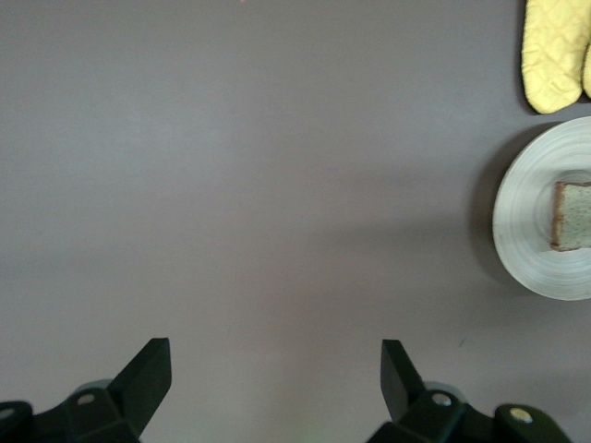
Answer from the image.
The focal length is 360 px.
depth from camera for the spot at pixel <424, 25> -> approximately 54.8 cm
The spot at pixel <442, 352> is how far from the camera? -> approximately 66.0 cm
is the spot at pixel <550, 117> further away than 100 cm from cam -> no
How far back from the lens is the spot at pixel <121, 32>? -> approximately 52.9 cm
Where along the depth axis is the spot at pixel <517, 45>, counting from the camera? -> approximately 56.0 cm
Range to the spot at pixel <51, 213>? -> approximately 57.6 cm
